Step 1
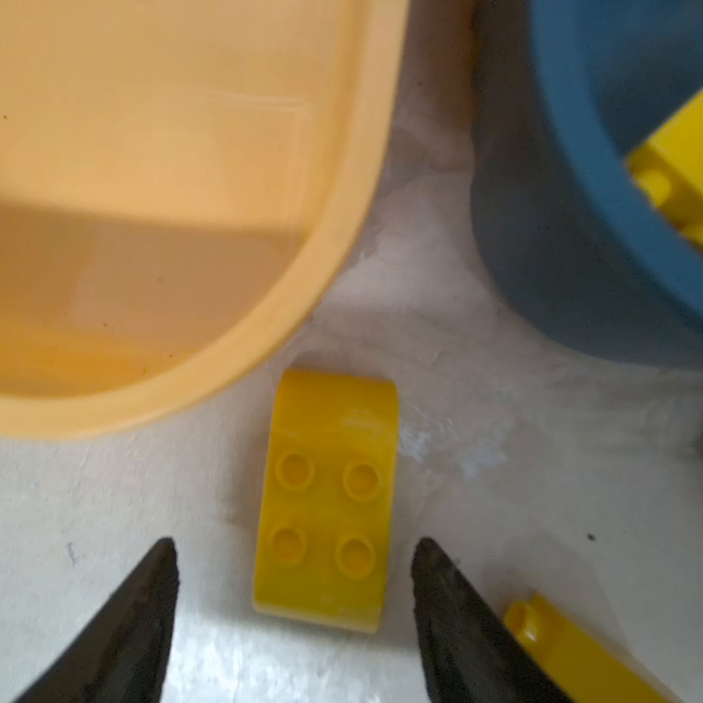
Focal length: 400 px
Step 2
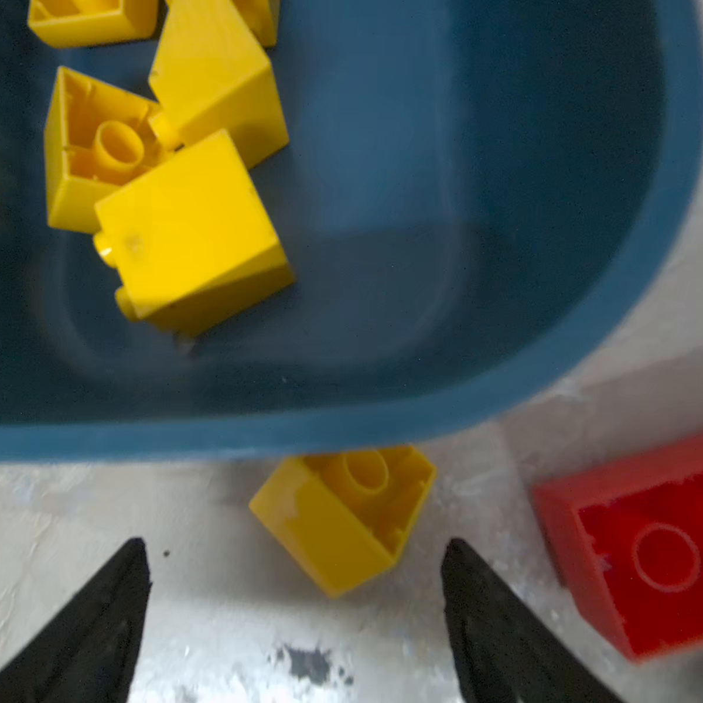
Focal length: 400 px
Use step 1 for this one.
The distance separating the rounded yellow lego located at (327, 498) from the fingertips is 0.7 inches.
